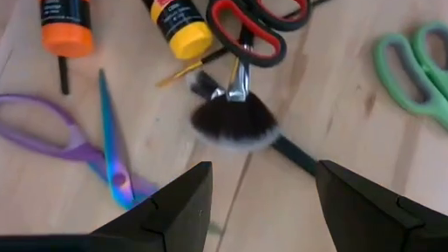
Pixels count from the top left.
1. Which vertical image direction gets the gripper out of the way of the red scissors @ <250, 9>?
Down
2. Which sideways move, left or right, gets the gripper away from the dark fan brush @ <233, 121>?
Right
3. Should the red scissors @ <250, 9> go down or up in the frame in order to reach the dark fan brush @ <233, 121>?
Down
